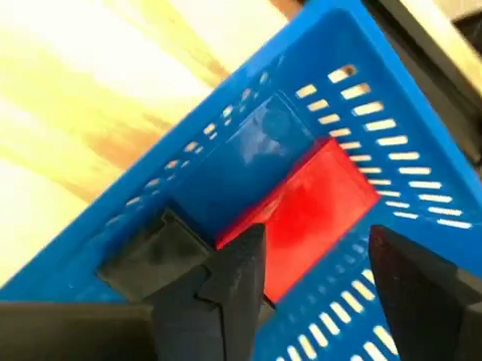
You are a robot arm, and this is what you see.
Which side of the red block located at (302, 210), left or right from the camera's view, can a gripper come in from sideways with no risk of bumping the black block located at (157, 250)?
right
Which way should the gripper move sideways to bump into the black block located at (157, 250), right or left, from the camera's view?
left
